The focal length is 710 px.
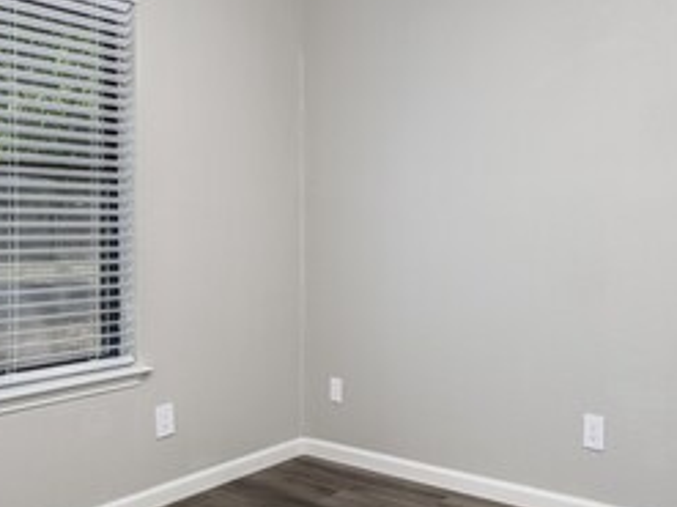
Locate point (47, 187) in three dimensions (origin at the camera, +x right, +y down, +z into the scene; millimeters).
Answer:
(-1063, -255, 2865)

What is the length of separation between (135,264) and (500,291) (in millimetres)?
1521

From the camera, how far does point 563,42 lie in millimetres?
2729

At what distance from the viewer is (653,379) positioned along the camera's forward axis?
2.52 metres

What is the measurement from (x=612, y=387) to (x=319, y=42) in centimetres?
223

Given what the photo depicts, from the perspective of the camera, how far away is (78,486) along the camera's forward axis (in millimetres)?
2928

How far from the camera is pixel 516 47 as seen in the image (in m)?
2.88

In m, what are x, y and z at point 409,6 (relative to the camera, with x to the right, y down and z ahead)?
(0.36, -1.16, 3.26)

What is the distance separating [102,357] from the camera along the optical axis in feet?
10.1

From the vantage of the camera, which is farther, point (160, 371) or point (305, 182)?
point (305, 182)

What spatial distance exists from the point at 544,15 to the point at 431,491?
212 cm

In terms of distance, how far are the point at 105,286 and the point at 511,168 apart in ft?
5.71

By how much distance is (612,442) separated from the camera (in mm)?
2633

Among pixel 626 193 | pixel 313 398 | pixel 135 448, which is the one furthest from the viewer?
pixel 313 398

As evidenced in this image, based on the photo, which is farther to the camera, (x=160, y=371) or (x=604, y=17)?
(x=160, y=371)

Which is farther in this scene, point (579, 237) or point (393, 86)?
point (393, 86)

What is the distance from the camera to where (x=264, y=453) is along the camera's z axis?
141 inches

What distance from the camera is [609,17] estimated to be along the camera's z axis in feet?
8.50

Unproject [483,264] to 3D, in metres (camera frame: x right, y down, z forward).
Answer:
(0.65, 0.04, 3.03)

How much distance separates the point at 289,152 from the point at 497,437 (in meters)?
1.75

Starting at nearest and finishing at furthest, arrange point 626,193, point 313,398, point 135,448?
point 626,193, point 135,448, point 313,398

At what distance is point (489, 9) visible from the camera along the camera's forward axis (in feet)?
9.73

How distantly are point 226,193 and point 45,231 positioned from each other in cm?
82
